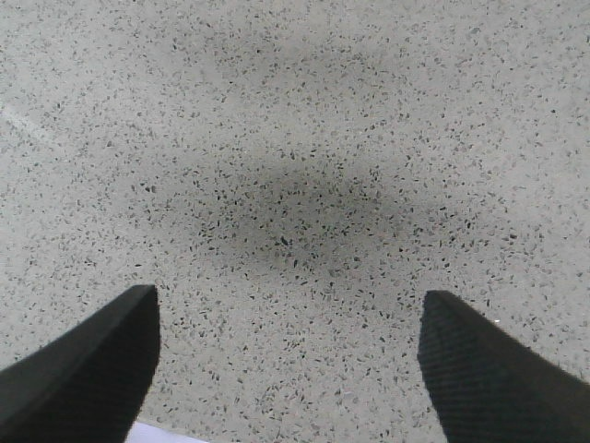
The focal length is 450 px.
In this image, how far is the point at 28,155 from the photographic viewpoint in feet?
0.903

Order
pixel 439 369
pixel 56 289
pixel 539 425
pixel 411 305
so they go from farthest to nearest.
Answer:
pixel 56 289, pixel 411 305, pixel 439 369, pixel 539 425

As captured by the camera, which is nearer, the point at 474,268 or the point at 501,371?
the point at 501,371

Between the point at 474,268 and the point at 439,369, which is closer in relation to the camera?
the point at 439,369

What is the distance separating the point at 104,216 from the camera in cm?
26.2

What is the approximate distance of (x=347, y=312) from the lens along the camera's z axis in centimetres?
23.6

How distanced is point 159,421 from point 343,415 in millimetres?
94

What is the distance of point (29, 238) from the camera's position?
0.263 meters

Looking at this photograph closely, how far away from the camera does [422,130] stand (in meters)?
0.256

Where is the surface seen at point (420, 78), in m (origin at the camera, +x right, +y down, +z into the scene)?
(0.074, -0.076, 0.264)

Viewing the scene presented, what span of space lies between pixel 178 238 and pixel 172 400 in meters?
0.084

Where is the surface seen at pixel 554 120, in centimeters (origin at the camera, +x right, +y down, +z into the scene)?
(14.4, -4.9, 25.0)

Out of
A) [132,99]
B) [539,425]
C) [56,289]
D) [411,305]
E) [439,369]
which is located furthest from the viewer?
[132,99]

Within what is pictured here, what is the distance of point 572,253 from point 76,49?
1.017 ft

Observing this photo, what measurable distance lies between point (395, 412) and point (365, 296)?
0.185ft

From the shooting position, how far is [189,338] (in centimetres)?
24.1

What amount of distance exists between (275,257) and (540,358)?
170 millimetres

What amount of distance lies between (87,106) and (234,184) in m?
0.106

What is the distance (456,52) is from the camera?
26.6cm

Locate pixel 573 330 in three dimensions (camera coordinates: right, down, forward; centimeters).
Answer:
(13.8, 5.9, 22.4)

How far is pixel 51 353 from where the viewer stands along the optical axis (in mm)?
83

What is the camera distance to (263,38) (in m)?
0.280
